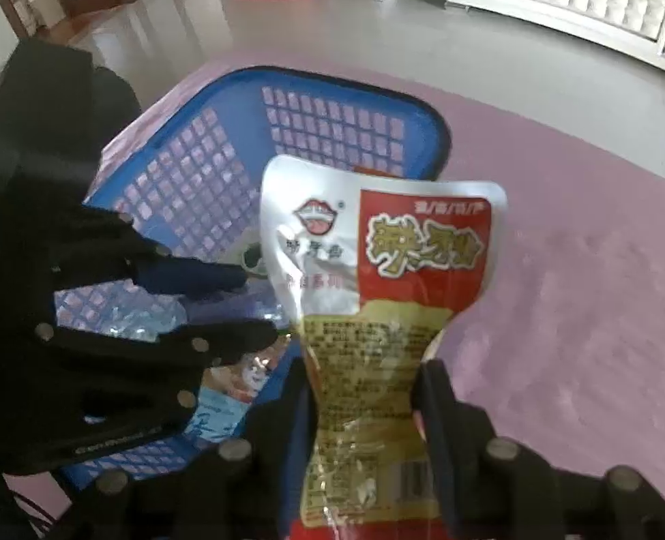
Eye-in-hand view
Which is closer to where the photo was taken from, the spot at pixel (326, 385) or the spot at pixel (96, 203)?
spot at pixel (326, 385)
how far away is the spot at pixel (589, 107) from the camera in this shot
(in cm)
96.5
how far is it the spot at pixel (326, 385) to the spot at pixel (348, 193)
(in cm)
6.0
